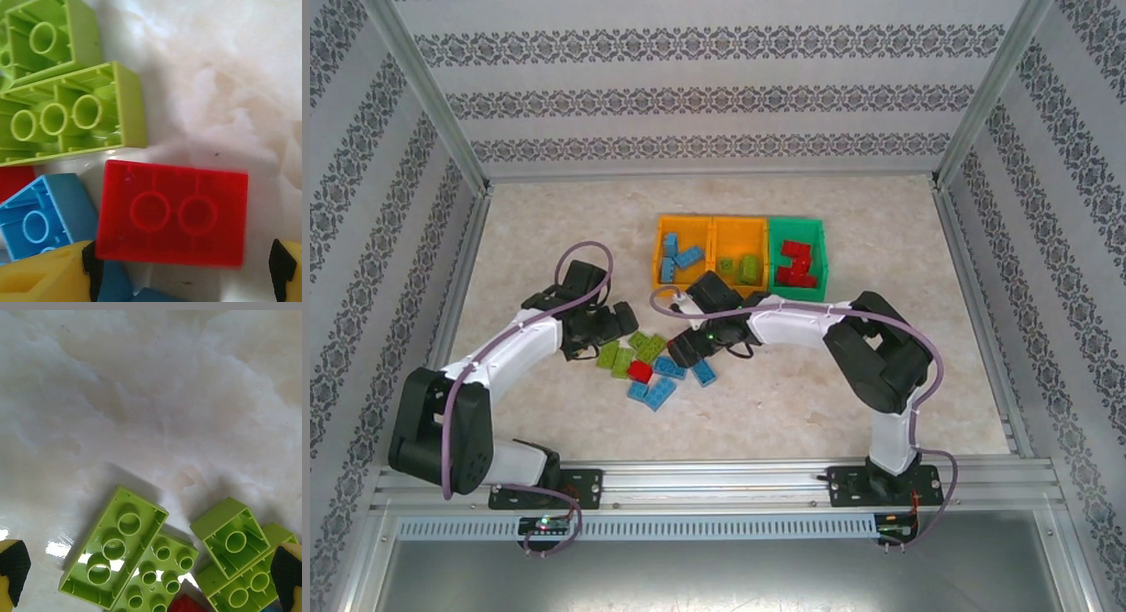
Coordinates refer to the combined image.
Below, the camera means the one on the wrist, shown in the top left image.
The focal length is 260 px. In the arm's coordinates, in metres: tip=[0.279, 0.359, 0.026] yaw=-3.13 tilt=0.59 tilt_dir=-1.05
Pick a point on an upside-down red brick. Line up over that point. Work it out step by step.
Upside-down red brick: pixel (174, 213)
Spot straight below the gripper: (186, 253)
Error right in the picture ≈ -0.002 m
Error up in the picture ≈ 0.015 m
Picture right, in the arm's axes = (cos(yaw), sin(yaw)) = (cos(-3.13), sin(-3.13)) = (-1.000, -0.012)
Picture up, in the arm's axes = (-sin(yaw), cos(yaw)) = (0.012, -1.000)
Move = error right × picture right + error up × picture up = -0.002 × (-1.000, -0.012) + 0.015 × (0.012, -1.000) = (0.002, -0.015) m
Target = tip + move = (0.279, 0.359) + (0.002, -0.015) = (0.281, 0.344) m
Distance to move = √(0.002² + (-0.015)²) = 0.015 m
Lined up already (within 0.02 m)? 0.015 < 0.02, so yes
